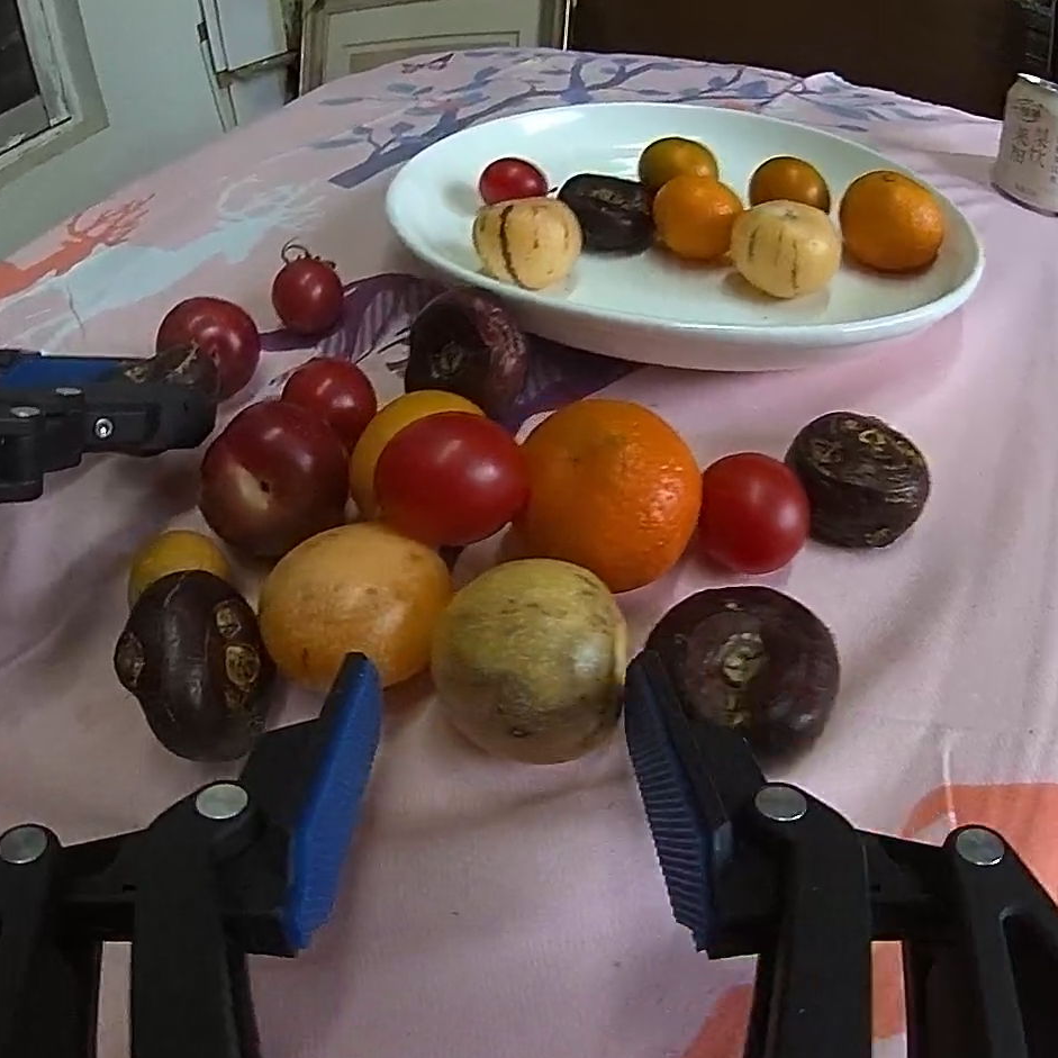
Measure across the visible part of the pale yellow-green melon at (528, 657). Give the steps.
Physical span ≈ 3.7 cm
Endpoints: (513, 759), (543, 559)
Span in the image = √((543 - 513)² + (759 - 559)²) = 202 px
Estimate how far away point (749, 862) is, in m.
0.071
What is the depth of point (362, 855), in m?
0.121
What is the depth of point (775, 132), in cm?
33.1
